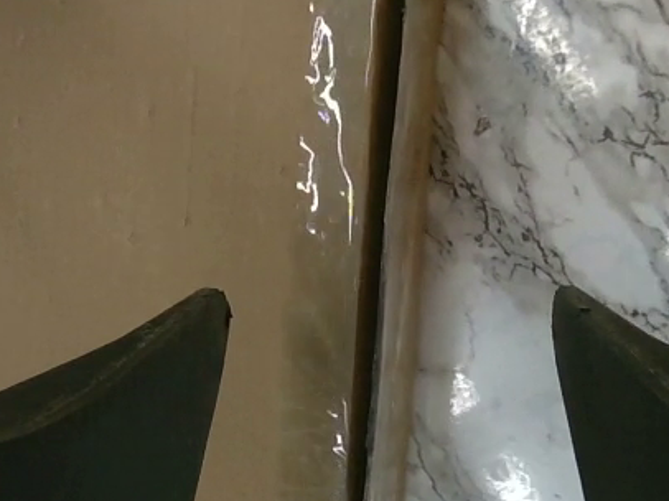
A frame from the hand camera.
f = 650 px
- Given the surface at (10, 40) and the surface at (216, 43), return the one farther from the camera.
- Between the surface at (10, 40) and the surface at (216, 43), the greater distance from the camera belongs to the surface at (10, 40).
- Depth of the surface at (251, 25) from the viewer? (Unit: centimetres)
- The surface at (251, 25) is at a depth of 18.5 centimeters.
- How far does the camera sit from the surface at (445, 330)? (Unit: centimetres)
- The camera's distance to the surface at (445, 330) comes out to 23.6 centimeters.
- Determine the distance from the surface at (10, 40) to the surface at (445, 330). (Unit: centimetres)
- Measured in 3D, the distance from the surface at (10, 40) to the surface at (445, 330) is 17.5 centimeters.
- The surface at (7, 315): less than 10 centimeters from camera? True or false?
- false
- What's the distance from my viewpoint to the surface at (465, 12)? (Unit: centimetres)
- Seen from the camera, the surface at (465, 12) lies at a depth of 22.3 centimeters.
